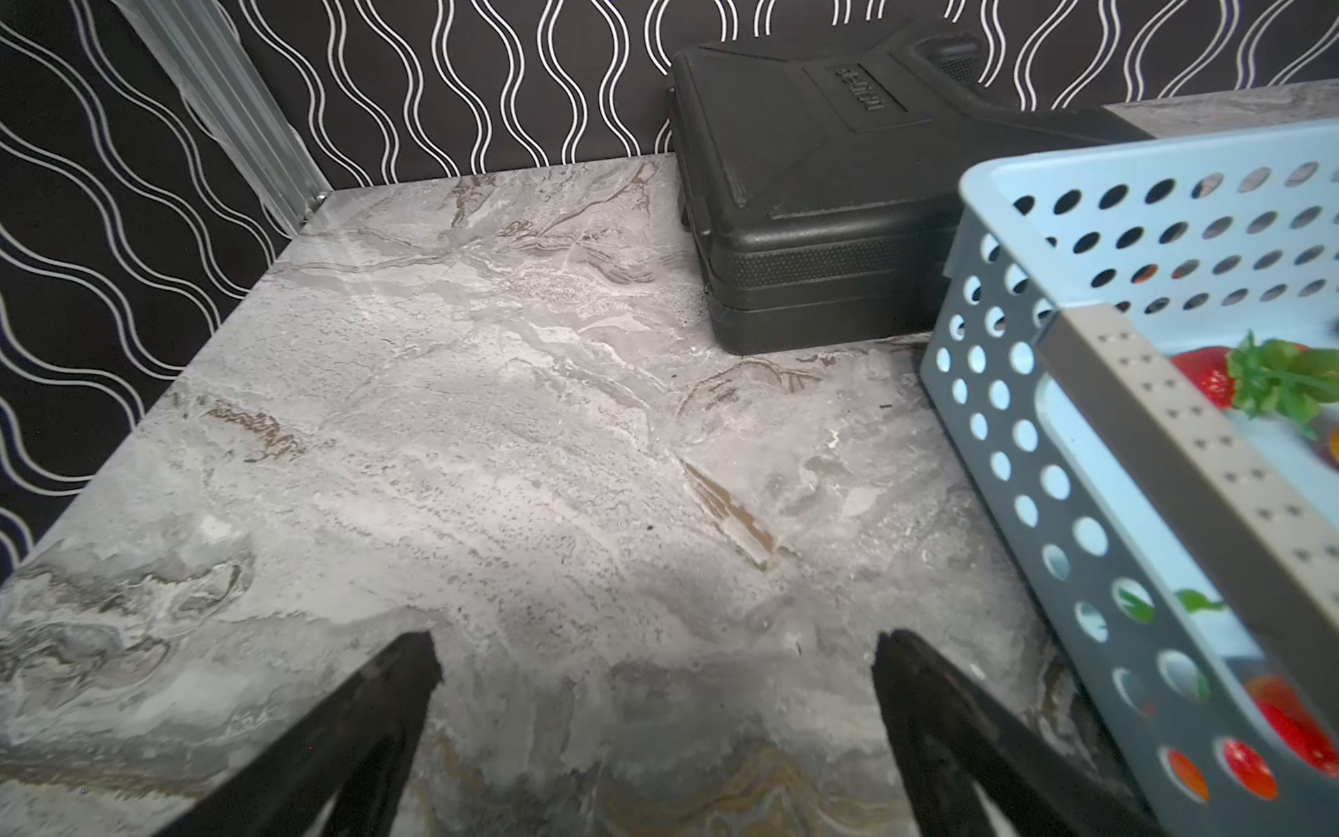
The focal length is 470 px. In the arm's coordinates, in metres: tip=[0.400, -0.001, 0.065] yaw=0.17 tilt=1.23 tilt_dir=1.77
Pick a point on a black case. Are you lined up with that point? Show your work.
Black case: at (830, 141)
Where the gripper would land if it went straight down: (677, 726)
Offset right in the image ~ 0.077 m
Offset up in the image ~ 0.197 m
Image right, in the arm's axes = (cos(yaw), sin(yaw)) = (cos(0.17), sin(0.17)) = (0.986, 0.169)
Image up, in the arm's axes = (-sin(yaw), cos(yaw)) = (-0.169, 0.986)
Move = offset right * image right + offset up * image up = 0.077 * (0.986, 0.169) + 0.197 * (-0.169, 0.986) = (0.043, 0.207) m
New position = tip + move = (0.400, -0.001) + (0.043, 0.207) = (0.443, 0.206) m
Length of the move = sqrt(0.043**2 + 0.207**2) = 0.211 m
Lined up (within 0.02 m)? 0.211 >= 0.02, so no
